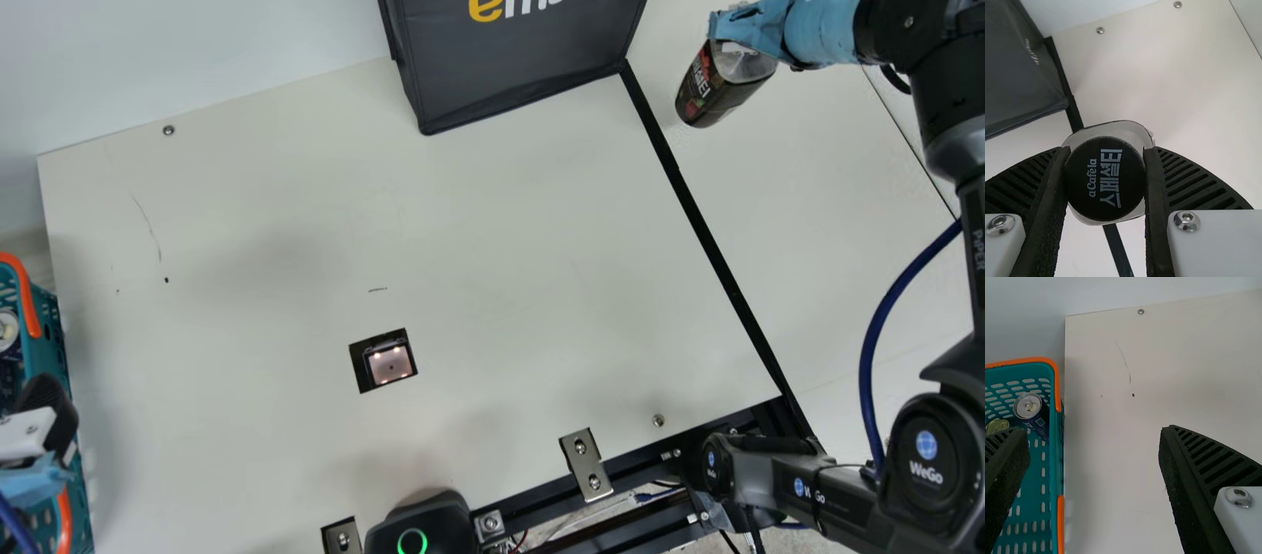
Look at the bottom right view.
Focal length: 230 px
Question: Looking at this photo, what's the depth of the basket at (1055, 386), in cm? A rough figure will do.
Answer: 35 cm.

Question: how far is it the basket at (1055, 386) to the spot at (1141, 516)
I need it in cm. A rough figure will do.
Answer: 23 cm.

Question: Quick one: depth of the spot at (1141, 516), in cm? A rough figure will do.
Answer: 33 cm.

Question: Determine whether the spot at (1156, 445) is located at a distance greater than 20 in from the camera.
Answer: No.

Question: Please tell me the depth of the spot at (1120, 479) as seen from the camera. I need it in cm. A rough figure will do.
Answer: 35 cm.

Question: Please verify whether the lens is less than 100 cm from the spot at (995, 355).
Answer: Yes.

